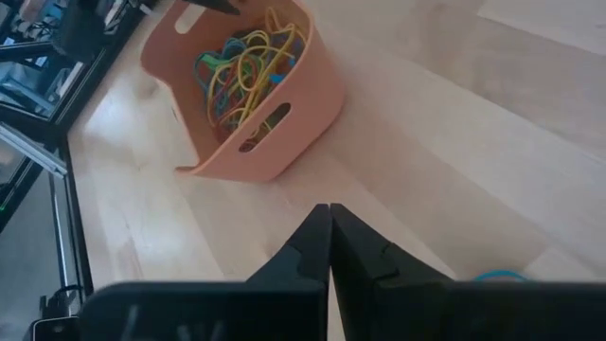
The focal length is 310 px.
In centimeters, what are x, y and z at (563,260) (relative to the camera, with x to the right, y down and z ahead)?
(12.9, 4.5, 14.9)

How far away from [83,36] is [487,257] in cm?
27.9

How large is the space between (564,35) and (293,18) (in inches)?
7.83

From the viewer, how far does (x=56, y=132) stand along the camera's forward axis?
1.966 feet

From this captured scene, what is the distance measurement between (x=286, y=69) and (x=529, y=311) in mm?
259

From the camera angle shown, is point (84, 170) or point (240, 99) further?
point (84, 170)

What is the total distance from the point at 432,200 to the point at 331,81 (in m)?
0.103

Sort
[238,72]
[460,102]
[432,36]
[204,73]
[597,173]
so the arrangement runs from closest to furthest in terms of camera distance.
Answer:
[597,173], [460,102], [432,36], [238,72], [204,73]

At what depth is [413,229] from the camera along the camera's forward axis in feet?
0.633

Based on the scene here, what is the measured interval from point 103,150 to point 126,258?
21.9 cm

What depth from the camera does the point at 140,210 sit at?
37.6cm

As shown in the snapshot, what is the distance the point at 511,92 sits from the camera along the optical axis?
18.5 centimetres

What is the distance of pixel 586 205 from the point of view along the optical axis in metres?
0.150

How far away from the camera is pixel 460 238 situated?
17.7 cm

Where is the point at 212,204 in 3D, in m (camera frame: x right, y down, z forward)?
(-0.087, 0.034, 0.305)

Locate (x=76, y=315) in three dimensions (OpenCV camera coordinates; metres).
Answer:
(-0.259, 0.169, 0.352)

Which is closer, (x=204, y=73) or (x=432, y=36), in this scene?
(x=432, y=36)

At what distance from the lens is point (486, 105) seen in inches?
7.52

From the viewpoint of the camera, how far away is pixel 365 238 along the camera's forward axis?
0.253 ft

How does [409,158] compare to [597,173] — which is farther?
[409,158]

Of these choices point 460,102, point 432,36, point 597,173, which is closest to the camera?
point 597,173

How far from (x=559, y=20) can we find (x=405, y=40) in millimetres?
93

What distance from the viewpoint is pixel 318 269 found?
0.063 meters
